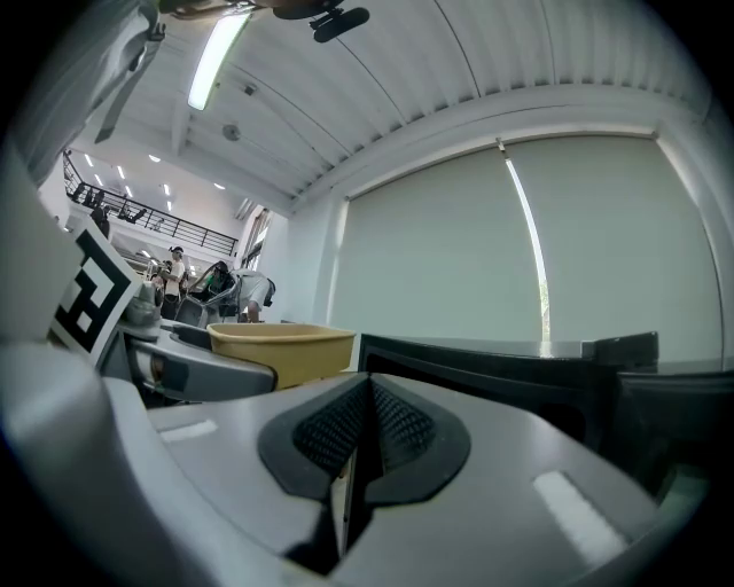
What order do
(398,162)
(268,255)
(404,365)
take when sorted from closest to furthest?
(404,365) → (398,162) → (268,255)

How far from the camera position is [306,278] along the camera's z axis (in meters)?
1.795

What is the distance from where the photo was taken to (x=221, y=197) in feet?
15.999

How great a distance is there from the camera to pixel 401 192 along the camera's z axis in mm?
1490

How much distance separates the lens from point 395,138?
131.5cm

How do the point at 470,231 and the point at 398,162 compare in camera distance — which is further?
the point at 398,162

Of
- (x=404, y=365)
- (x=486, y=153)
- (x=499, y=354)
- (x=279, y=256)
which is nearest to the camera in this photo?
(x=499, y=354)

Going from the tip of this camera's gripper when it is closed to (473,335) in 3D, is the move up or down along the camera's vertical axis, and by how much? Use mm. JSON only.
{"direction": "down", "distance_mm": 213}

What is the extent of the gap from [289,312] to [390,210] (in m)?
1.540

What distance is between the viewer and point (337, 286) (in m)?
1.750

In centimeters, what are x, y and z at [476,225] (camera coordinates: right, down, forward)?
(73.6, -45.3, 103.6)

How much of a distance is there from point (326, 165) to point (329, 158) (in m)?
0.123

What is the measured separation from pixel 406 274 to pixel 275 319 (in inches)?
69.80

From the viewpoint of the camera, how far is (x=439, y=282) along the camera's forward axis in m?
1.130

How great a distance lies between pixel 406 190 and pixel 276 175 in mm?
1786

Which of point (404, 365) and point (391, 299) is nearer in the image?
point (404, 365)

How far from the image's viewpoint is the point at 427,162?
1.326 m

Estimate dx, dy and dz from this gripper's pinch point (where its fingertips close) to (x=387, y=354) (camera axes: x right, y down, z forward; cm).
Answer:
(3.7, 5.3, 17.0)

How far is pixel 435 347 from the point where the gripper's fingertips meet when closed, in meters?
0.123

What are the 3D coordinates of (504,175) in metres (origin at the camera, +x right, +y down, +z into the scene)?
(0.991, -0.848, 0.940)

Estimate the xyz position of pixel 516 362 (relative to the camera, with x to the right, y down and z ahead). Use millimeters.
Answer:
(120, 58, 110)

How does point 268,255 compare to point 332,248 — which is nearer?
point 332,248

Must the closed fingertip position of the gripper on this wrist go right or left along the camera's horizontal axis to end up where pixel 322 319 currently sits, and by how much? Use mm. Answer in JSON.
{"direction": "left", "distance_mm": 450}

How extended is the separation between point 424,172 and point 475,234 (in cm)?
81.2

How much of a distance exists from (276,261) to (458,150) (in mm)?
2655

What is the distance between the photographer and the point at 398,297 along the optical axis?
4.275ft

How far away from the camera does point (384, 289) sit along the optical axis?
1.394m
